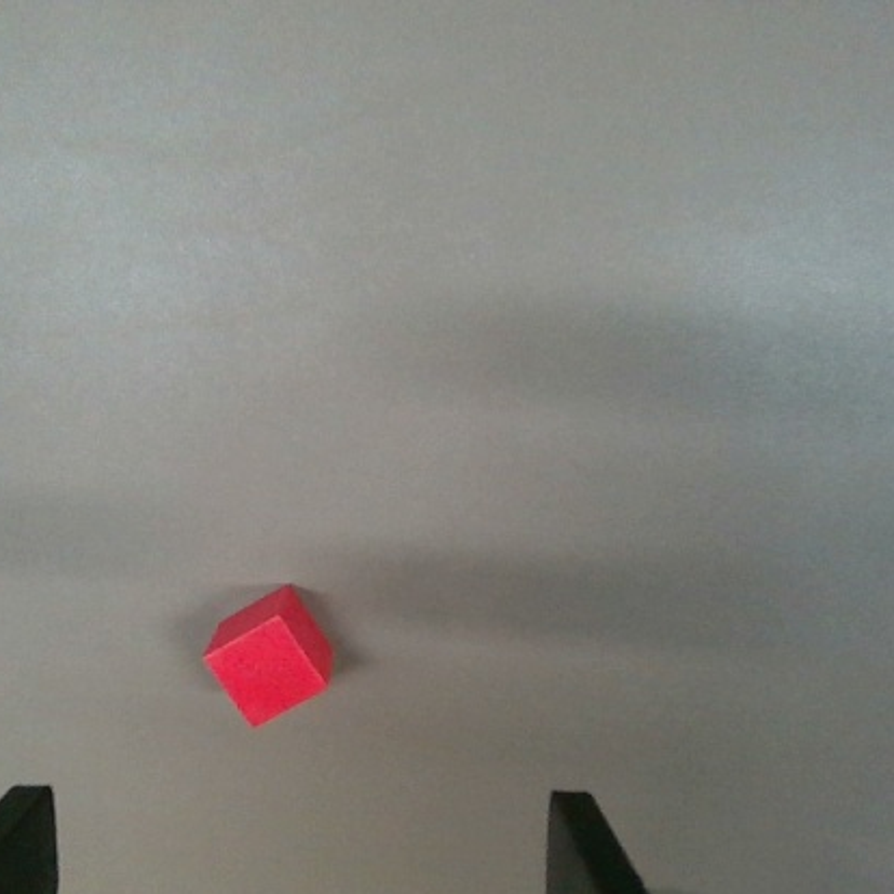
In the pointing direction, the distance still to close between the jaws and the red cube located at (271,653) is 14.0 cm.
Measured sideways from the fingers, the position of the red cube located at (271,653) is 2.1 cm to the left.
